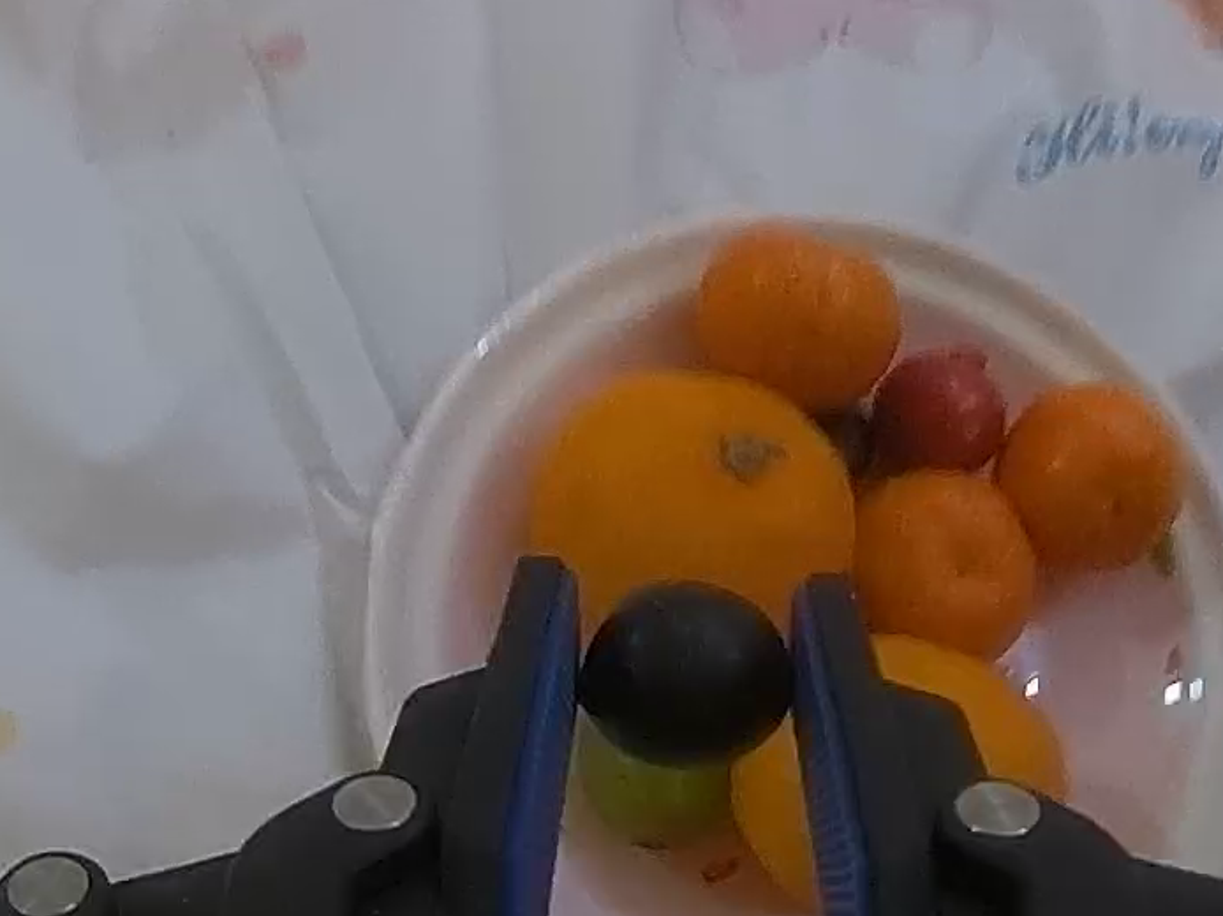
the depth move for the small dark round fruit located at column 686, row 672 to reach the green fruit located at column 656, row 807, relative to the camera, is farther
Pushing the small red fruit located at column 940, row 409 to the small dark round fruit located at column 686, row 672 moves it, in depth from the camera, closer
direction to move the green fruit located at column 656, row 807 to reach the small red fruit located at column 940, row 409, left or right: right
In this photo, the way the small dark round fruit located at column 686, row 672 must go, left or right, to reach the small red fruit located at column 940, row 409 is right.
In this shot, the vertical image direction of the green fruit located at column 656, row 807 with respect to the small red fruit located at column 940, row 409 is down.
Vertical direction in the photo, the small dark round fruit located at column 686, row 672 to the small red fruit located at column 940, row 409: up.
